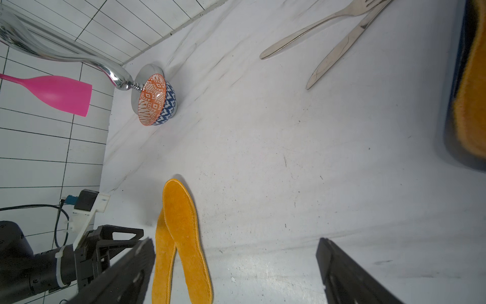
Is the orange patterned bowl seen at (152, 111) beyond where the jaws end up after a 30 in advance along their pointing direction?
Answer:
no
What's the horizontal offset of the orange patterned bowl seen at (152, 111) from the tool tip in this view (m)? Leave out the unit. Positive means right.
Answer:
-0.224
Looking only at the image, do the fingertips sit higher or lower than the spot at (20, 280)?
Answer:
higher
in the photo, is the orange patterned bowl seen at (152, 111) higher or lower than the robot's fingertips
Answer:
higher
